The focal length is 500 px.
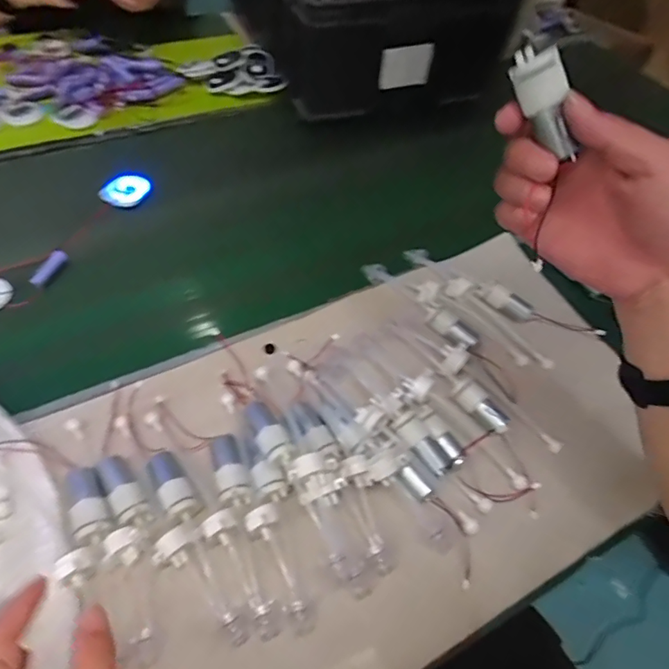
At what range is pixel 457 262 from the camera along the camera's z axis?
1.919 feet

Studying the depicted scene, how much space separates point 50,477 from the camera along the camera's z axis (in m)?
0.419

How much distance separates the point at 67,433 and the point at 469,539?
0.365 m

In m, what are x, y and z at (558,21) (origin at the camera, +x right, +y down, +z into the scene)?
(0.464, -0.647, 1.024)

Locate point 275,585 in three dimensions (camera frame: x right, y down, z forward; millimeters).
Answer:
(-47, 200, 396)

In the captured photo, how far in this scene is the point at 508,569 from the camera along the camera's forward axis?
1.396 feet

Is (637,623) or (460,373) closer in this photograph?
(460,373)

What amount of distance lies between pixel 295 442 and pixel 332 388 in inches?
3.11

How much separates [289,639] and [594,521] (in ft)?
0.951

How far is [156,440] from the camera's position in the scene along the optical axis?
44.6cm

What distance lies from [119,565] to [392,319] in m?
0.342

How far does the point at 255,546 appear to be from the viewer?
0.405m

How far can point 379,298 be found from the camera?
563 millimetres

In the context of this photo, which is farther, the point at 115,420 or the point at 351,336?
the point at 351,336

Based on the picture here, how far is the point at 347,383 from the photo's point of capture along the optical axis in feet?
1.619

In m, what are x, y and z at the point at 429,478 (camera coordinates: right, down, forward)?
(0.084, 0.128, 0.439)

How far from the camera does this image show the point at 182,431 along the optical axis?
458mm

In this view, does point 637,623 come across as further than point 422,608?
Yes

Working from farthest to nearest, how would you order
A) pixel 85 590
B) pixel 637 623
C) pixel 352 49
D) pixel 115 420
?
pixel 352 49, pixel 637 623, pixel 115 420, pixel 85 590

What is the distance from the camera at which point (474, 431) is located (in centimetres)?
48.7

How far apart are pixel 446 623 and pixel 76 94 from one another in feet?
2.706

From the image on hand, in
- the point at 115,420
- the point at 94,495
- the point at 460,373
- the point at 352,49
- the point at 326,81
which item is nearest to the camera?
the point at 94,495

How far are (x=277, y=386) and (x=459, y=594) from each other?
240 millimetres
